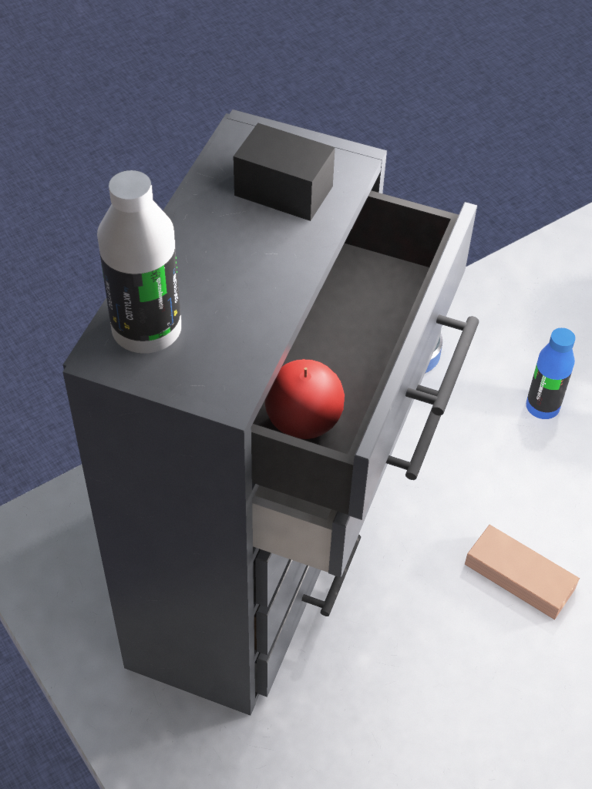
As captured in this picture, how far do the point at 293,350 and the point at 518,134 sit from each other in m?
2.39

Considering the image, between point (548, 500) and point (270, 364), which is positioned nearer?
point (270, 364)

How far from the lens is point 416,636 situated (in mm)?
1421

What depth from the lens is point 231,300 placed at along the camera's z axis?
3.338ft

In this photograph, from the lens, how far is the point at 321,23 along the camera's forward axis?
3.62m

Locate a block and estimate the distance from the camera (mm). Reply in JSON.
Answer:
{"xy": [284, 171], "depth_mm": 1047}

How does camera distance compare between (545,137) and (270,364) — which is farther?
(545,137)

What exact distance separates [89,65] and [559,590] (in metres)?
2.52

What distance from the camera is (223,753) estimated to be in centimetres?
133.1

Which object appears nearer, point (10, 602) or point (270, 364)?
point (270, 364)

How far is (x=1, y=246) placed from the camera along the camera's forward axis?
119.62 inches

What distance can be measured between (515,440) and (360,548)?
0.27 meters

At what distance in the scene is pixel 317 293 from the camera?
103.8 centimetres

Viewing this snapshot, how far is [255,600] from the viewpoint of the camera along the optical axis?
46.98 inches

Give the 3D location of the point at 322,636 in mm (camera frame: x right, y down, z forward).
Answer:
(31, 280, 1418)

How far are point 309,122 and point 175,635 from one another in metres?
2.31

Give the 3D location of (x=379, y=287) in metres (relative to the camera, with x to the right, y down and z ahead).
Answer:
(0.079, -0.101, 1.167)

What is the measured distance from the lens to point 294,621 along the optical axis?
1375 mm
